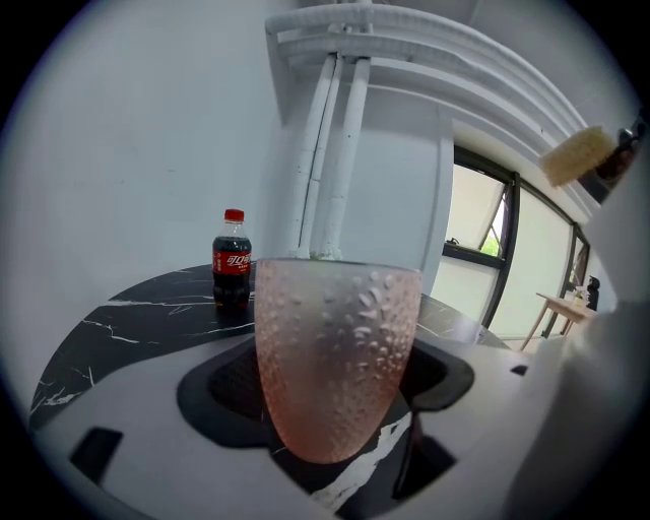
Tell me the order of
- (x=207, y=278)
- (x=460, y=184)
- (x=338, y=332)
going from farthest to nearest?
(x=460, y=184), (x=207, y=278), (x=338, y=332)

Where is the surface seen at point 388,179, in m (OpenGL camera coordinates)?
(0.357, 0.460, -0.784)

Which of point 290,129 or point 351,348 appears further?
point 290,129

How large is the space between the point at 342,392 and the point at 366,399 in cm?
1.9

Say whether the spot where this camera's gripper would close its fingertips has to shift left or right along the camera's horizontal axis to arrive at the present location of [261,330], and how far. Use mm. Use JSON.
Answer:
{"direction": "left", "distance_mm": 45}

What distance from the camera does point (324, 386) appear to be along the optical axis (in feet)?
0.233

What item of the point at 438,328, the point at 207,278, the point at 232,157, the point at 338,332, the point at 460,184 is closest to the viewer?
the point at 338,332

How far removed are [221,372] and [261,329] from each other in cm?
3.2

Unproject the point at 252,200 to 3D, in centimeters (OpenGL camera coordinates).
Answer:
(-40.9, 32.7, -77.2)

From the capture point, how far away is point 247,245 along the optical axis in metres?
0.226

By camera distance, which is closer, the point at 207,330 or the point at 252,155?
the point at 207,330

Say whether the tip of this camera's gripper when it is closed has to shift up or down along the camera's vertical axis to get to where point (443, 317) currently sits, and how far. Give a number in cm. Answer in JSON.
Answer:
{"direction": "down", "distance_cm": 9.1}

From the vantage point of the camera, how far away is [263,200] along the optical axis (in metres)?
0.862

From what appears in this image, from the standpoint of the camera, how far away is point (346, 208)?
83.6cm

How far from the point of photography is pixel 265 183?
839 mm

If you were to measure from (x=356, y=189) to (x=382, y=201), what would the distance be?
160 mm

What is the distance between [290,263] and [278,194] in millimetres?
943

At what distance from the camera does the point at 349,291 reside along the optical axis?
2.68 inches

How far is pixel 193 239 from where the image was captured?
48.2 centimetres

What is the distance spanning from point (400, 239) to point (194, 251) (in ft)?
3.333

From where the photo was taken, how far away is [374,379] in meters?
0.074

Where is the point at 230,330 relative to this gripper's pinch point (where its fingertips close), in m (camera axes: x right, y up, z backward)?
(-0.141, -0.046, -0.071)

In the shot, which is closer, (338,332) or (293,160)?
(338,332)

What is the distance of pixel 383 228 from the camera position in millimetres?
836

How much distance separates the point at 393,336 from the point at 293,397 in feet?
0.235

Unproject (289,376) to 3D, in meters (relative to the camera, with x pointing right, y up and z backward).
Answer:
(-0.021, -0.067, -0.074)

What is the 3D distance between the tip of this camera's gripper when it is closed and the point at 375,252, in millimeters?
810
